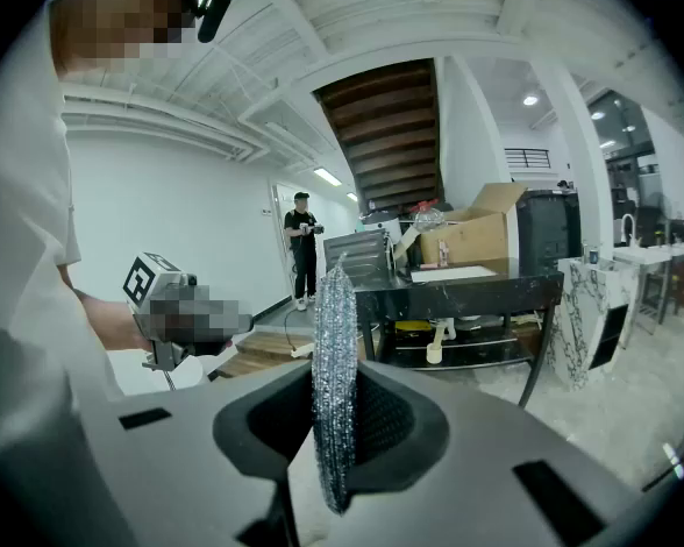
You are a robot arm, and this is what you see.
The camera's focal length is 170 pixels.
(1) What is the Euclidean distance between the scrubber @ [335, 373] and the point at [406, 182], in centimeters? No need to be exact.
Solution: 310 cm
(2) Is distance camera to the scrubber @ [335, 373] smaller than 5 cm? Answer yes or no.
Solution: No
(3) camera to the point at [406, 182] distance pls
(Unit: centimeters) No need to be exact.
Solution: 258 cm
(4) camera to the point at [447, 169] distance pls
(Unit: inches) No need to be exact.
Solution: 83 in
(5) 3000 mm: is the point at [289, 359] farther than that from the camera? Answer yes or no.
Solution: No
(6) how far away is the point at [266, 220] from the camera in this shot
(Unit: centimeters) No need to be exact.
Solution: 253 cm
